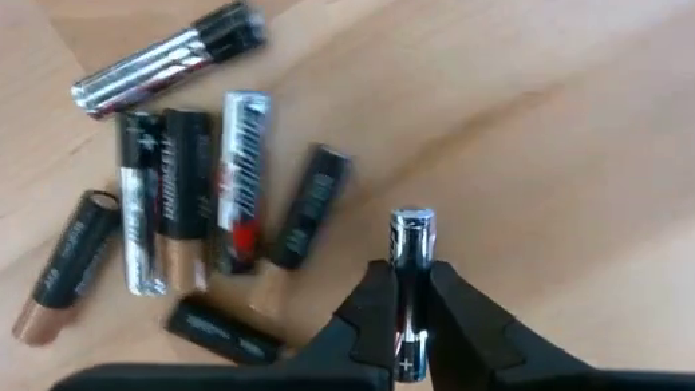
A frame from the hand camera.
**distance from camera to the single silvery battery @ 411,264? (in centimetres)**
9.7

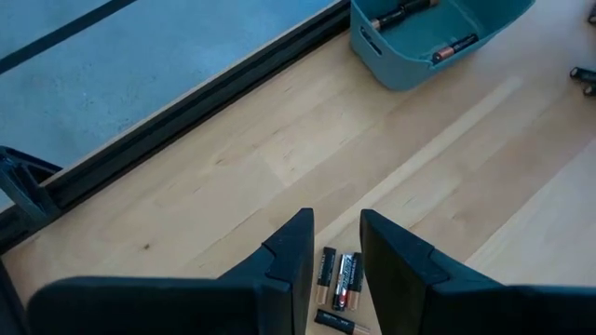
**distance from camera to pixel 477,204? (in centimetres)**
26.2

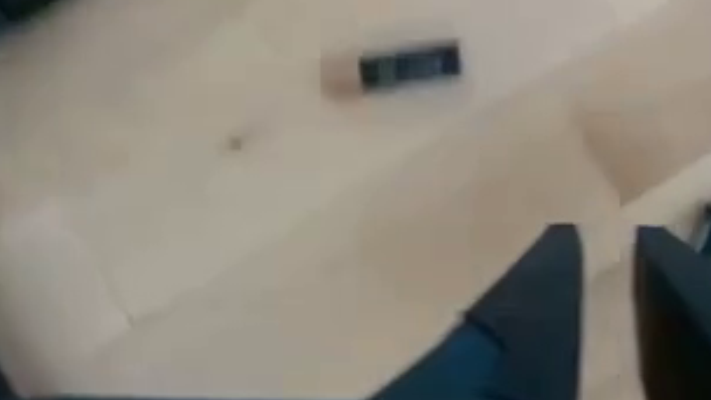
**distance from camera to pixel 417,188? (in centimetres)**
23.6

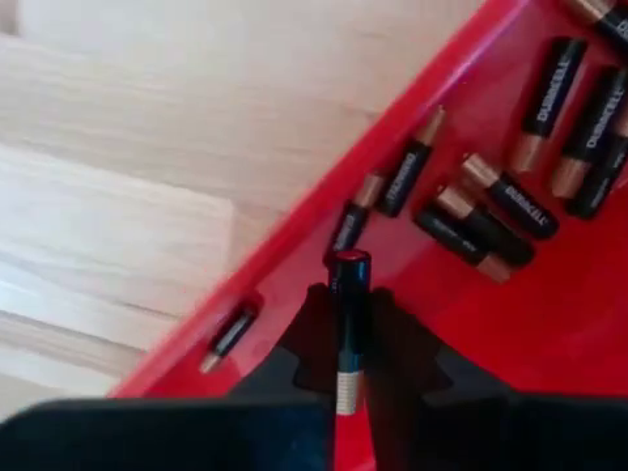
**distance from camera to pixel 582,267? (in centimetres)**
16.4

